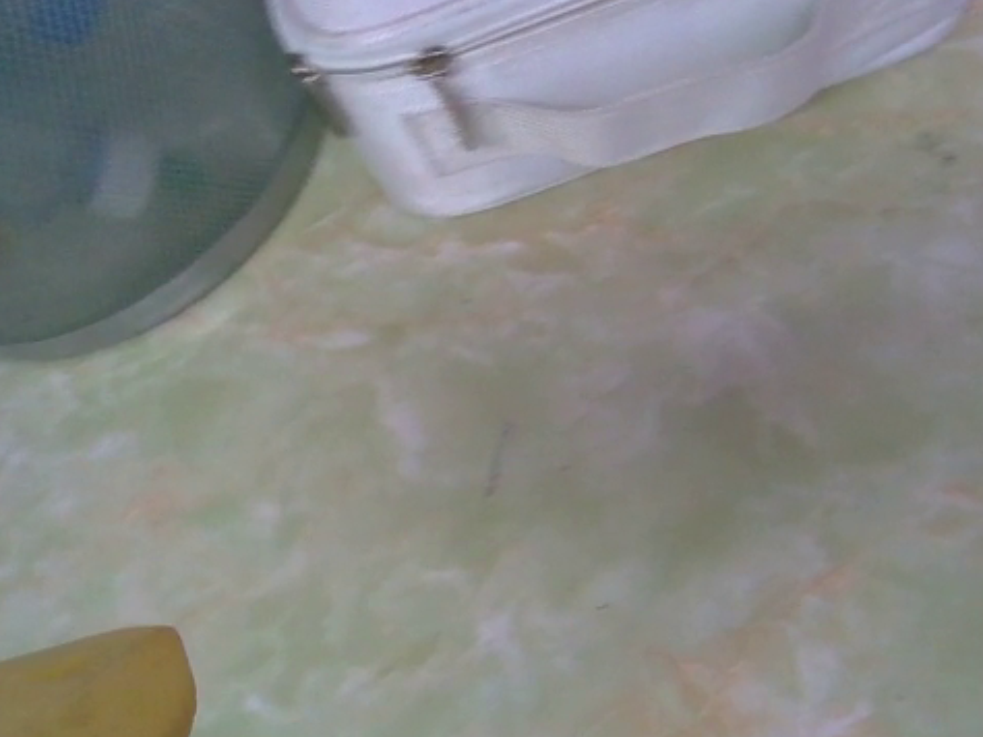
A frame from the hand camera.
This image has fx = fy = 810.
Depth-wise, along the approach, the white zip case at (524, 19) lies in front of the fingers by 19 centimeters.
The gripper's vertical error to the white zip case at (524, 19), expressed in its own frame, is 6 centimeters up.
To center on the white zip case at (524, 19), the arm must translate left.
